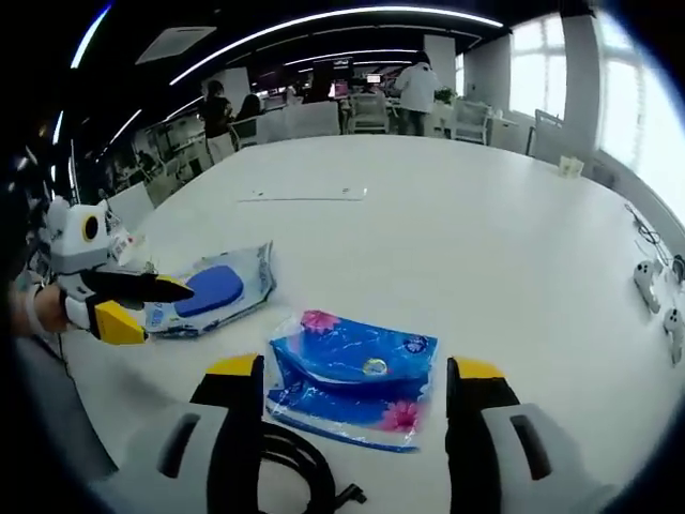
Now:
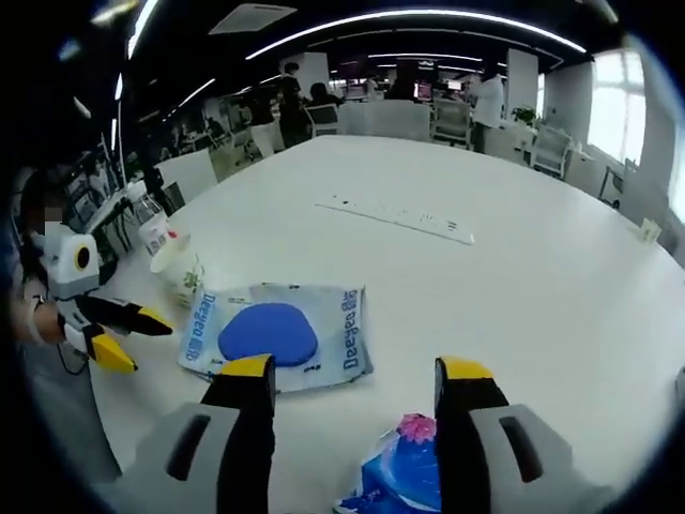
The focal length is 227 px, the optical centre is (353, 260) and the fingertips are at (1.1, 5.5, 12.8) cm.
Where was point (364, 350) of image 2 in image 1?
[270, 275]
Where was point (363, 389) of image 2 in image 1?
[280, 307]
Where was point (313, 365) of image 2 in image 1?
[239, 299]
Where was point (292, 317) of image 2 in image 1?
[224, 273]
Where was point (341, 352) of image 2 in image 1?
[258, 283]
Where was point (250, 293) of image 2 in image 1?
[194, 267]
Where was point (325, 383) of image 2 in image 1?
[247, 306]
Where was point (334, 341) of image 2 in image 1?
[254, 279]
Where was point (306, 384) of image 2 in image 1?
[234, 311]
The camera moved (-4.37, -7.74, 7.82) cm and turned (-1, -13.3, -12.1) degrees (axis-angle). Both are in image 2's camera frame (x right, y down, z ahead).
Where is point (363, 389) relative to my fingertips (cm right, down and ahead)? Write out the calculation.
Match in image 1: (280, 307)
Lens distortion: too large to triangulate
Estimated depth ≈ 17.5 cm
Right of the camera ≈ 0.9 cm
Down from the camera ≈ 11.3 cm
From the fingertips = (right, down, depth) - fingertips = (0.9, 11.3, 17.5) - (1.1, 5.5, 12.8) = (-0.2, 5.8, 4.7) cm
Would closing now pinch that exact spot? no
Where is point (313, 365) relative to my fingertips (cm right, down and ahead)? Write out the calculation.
Match in image 1: (239, 299)
Lens distortion: too large to triangulate
Estimated depth ≈ 18.7 cm
Right of the camera ≈ -3.6 cm
Down from the camera ≈ 9.5 cm
From the fingertips = (right, down, depth) - fingertips = (-3.6, 9.5, 18.7) - (1.1, 5.5, 12.8) = (-4.7, 4.0, 5.9) cm
Would closing now pinch that exact spot? no
